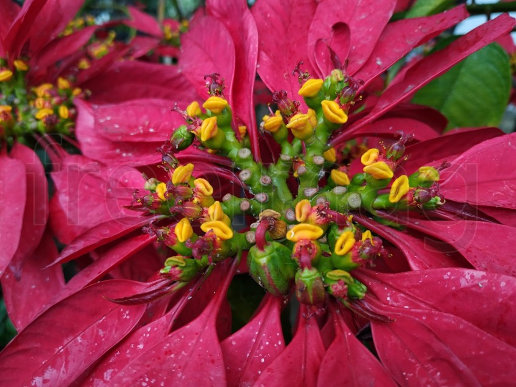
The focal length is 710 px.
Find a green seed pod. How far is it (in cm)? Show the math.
Position in the image: (272, 267)
Edge pixels: (255, 245), (288, 292)
Apparent span = √((288 − 255)² + (292 − 245)²) = 57 px
True span ≈ 1.7 cm
Distance = focal length × true span / apparent span = 710 × 1.7 / 57 = 21.2 cm
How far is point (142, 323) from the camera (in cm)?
22.1
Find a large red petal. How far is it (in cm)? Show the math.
Position in the image: (31, 205)
Edge pixels: (18, 274), (33, 150)
Apparent span = √((33 − 18)² + (274 − 150)²) = 125 px
True span ≈ 4.5 cm
Distance = focal length × true span / apparent span = 710 × 4.5 / 125 = 25.6 cm
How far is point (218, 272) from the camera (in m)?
0.228
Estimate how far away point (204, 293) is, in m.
0.231
